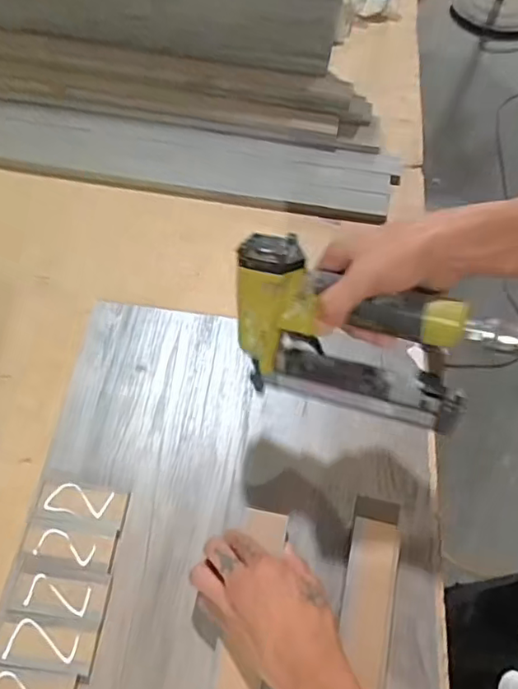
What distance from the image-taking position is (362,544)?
48.7 centimetres

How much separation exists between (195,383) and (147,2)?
63.2 cm

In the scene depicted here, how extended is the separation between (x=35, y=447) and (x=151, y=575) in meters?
0.175

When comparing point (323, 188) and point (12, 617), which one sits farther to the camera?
point (323, 188)

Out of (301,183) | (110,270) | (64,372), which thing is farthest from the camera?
(301,183)

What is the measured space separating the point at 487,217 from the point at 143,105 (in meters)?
0.612

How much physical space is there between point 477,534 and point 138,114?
1320 millimetres

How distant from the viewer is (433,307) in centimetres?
41.8

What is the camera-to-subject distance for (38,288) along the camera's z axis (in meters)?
0.657

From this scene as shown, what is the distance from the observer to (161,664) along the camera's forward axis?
433mm

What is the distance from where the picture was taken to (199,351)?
0.620 meters

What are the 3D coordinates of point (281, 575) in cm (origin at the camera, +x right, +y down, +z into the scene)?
(1.6, 17.0, 40.2)

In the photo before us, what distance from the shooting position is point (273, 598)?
0.391 metres

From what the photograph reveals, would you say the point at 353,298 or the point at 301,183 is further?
the point at 301,183

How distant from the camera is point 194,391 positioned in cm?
58.7

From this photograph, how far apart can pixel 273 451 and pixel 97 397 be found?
0.187 metres

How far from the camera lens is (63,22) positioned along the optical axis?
925mm

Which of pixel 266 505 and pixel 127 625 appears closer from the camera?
pixel 127 625

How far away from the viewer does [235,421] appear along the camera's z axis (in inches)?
22.44

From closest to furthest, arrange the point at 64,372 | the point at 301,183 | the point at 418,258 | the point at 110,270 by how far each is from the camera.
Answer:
1. the point at 418,258
2. the point at 64,372
3. the point at 110,270
4. the point at 301,183

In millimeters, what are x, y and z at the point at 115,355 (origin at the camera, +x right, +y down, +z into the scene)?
(-153, 13, 602)

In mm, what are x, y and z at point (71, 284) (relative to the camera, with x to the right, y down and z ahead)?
(-219, -68, 664)

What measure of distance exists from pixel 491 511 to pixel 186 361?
48.87 inches
